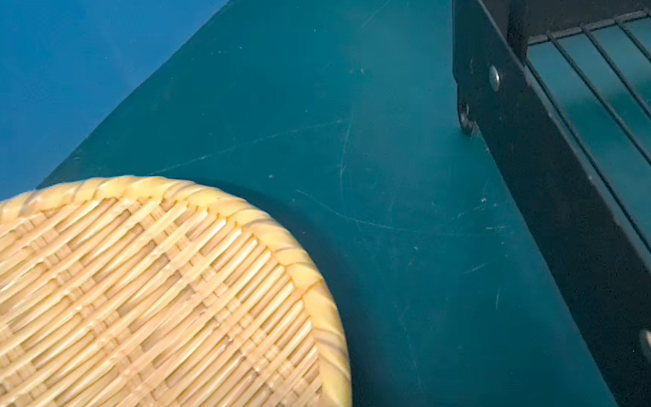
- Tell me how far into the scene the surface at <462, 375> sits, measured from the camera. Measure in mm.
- 161 mm or so.
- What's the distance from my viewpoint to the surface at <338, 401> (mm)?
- Approximately 144 mm.
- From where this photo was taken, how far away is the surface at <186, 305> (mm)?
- Approximately 187 mm.
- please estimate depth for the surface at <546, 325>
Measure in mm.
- Around 163 mm.
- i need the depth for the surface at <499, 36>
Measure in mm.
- Roughly 148 mm from the viewpoint.
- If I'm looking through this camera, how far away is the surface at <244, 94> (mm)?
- The depth is 266 mm.
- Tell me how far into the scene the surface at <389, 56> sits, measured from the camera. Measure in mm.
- About 264 mm.
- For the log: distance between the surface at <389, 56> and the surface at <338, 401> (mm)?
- Straight line: 173 mm.
